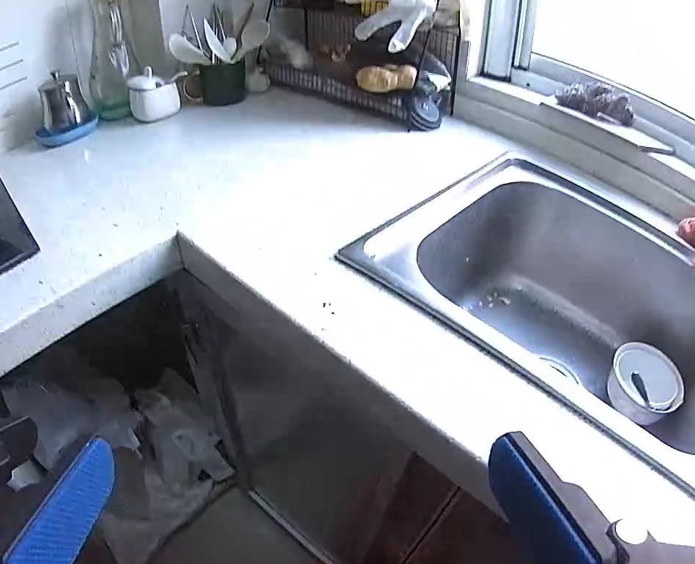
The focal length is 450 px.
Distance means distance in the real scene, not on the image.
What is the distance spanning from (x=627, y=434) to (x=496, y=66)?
69.9 centimetres

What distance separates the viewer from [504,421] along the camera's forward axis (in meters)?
0.299

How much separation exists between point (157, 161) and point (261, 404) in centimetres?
38.1

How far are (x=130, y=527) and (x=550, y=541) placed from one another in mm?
925

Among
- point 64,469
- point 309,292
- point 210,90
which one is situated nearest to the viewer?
point 64,469

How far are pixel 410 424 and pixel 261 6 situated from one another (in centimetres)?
85.6

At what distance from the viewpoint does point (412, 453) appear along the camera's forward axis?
0.353 meters

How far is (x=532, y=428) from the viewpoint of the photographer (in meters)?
0.294

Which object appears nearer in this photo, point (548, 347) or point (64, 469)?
point (64, 469)

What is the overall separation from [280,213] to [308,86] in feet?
1.431

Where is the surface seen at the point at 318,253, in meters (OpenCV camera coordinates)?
(-0.029, -0.028, 0.438)

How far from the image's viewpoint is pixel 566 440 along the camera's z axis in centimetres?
28.6

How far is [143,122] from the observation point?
0.723 metres

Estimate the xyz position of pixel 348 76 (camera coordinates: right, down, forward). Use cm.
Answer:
(0.9, -37.3, 74.6)

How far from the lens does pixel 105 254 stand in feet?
1.387

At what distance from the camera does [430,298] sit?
1.278ft

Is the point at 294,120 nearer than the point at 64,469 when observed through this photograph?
No

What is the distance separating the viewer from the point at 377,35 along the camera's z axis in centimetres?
66.9

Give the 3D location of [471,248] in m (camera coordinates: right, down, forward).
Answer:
(0.180, -0.049, 0.622)

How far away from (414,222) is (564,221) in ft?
0.951

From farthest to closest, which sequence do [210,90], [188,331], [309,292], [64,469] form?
[210,90] > [188,331] > [309,292] > [64,469]

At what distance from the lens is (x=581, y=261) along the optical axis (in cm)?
62.9

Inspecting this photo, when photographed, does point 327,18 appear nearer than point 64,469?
No
